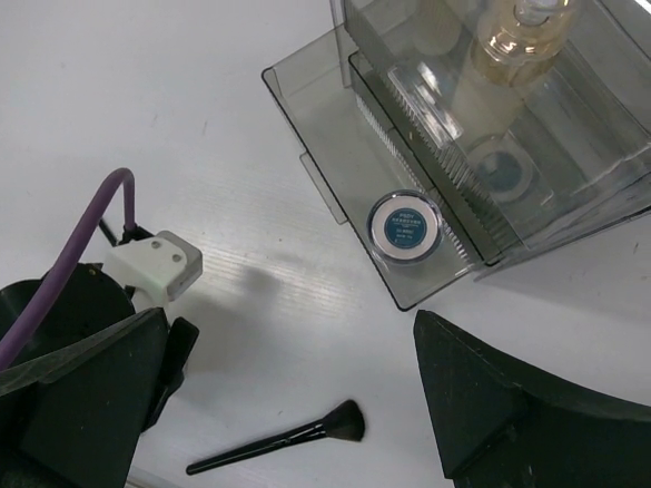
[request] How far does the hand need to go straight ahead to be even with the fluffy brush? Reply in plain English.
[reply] Approx. 74 millimeters.
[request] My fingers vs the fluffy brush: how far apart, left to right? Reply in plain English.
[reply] 43 millimeters right to line up with the fluffy brush.
